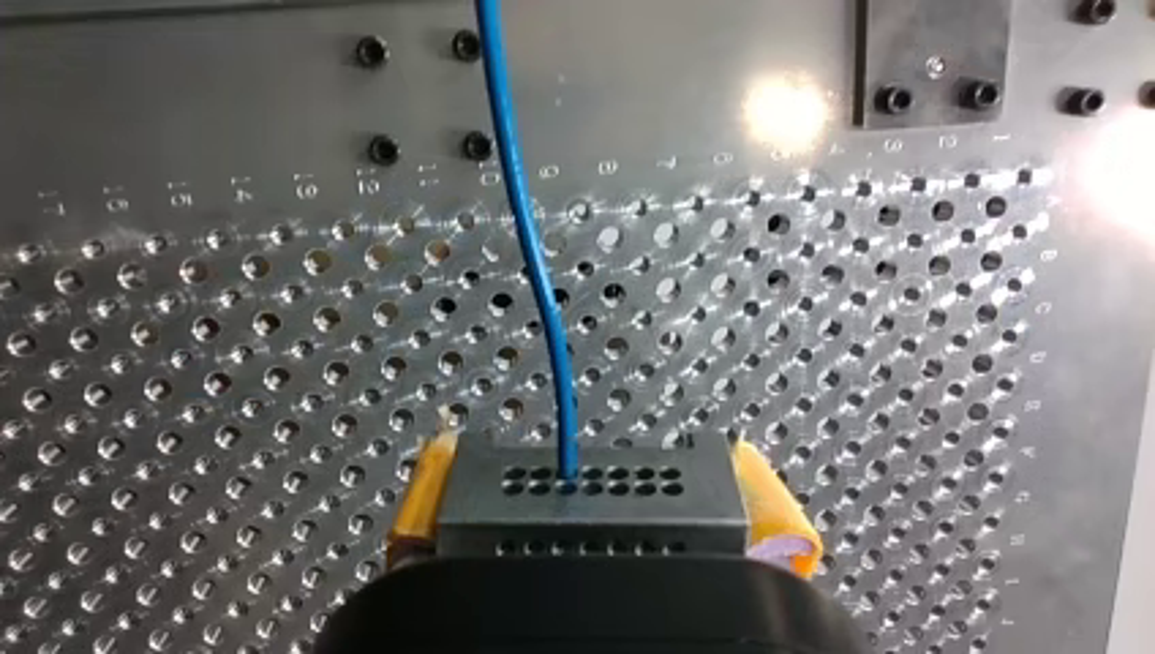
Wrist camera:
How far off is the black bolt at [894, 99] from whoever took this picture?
276mm
